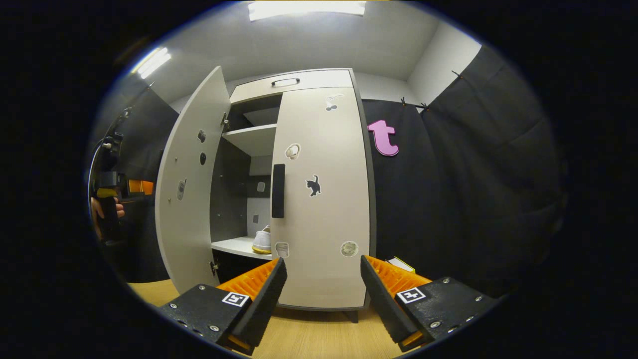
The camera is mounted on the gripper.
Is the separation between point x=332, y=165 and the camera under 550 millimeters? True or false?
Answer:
True.
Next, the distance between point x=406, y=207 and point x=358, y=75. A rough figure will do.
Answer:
Around 1917 millimeters.
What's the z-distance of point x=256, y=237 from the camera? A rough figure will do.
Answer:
Around 444 millimeters.
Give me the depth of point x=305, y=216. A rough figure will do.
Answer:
Around 380 millimeters.
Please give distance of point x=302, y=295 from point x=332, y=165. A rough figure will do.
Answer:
Around 419 millimeters.
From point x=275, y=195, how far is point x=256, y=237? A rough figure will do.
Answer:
Around 201 millimeters.
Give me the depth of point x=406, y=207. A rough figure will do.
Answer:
Around 763 millimeters.
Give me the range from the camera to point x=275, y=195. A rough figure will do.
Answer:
Around 361 millimeters.
